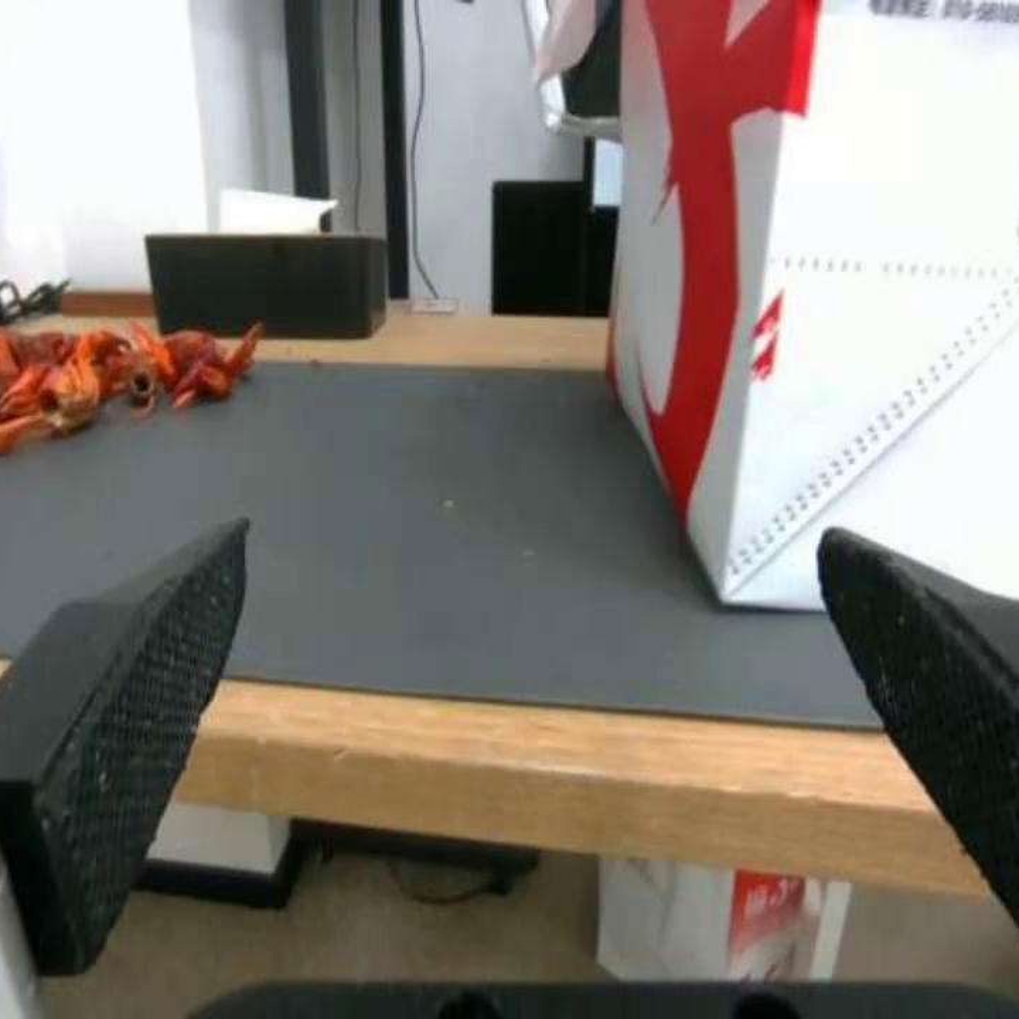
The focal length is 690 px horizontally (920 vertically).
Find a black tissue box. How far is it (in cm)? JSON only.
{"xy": [312, 285], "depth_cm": 69.6}
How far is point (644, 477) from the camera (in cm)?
37.9
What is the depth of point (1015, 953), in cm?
109.7
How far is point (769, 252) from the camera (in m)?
0.226
